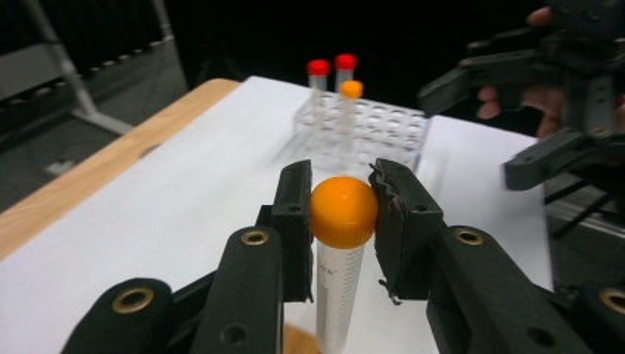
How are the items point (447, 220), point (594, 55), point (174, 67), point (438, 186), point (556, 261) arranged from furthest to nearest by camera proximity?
point (174, 67), point (556, 261), point (438, 186), point (447, 220), point (594, 55)

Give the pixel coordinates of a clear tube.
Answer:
(339, 294)

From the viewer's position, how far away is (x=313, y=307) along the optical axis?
0.285 meters

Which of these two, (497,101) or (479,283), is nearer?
(479,283)

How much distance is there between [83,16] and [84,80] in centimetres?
36.4

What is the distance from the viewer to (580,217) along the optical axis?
1.164 meters

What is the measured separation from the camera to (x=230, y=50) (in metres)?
1.435

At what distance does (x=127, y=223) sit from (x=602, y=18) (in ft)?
1.429

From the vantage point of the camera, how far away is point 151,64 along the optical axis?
2.156 metres

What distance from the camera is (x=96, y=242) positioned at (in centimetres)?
33.6

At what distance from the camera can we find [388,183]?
0.288 ft

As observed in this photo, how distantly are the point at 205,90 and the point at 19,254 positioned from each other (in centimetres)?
40.0

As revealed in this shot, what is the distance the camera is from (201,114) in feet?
1.840

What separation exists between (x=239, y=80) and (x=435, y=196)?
1341mm

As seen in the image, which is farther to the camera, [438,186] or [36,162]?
[36,162]

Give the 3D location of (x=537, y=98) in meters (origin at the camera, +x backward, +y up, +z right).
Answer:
(-0.237, 0.059, 0.168)

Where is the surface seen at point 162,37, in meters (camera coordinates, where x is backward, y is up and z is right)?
(-2.395, 1.055, -1.127)

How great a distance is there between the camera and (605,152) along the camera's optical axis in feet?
0.543
